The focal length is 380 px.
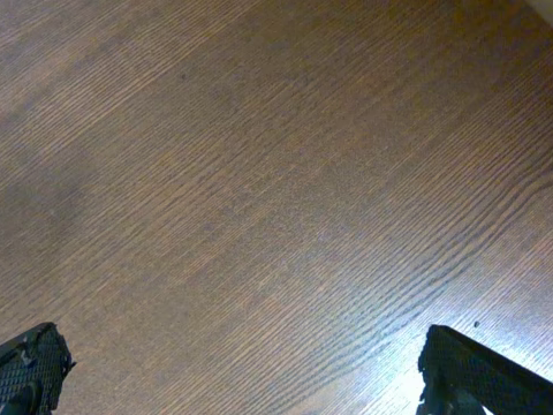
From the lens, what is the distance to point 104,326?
0.265m

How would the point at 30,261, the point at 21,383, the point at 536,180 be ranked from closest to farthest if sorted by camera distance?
the point at 21,383 < the point at 30,261 < the point at 536,180

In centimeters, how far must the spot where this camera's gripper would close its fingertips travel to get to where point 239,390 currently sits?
19.9

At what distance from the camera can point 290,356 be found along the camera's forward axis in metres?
0.274

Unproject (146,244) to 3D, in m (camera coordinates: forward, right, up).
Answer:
(0.277, -0.099, -0.028)

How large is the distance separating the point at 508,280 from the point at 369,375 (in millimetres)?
127

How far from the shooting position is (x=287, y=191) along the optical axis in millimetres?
293

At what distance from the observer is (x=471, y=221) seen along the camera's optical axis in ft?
0.989

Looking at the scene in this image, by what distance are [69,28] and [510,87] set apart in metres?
0.372

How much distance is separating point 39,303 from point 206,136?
180 millimetres

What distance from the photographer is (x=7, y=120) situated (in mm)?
283

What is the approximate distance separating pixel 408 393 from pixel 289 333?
0.094 meters

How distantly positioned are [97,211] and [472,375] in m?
0.269

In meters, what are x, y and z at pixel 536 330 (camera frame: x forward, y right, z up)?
(0.292, 0.189, -0.090)

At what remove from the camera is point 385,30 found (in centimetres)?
32.4

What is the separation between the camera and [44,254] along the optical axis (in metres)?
0.269

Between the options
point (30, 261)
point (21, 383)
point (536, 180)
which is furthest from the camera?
point (536, 180)

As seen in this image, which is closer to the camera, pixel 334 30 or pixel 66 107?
pixel 66 107

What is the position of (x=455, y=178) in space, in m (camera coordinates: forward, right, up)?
(0.306, 0.139, 0.023)

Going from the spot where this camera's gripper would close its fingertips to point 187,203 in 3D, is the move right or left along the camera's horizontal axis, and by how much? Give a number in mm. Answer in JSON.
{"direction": "left", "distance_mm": 60}

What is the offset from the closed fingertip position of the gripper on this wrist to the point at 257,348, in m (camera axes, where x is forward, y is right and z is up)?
(0.179, -0.005, -0.069)

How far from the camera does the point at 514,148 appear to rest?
315 mm

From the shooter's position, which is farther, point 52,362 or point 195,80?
point 195,80

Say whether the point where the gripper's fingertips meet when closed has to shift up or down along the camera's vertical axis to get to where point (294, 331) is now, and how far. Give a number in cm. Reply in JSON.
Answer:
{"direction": "down", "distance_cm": 5.6}

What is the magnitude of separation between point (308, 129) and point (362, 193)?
0.066 meters

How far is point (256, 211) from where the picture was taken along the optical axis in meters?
0.289
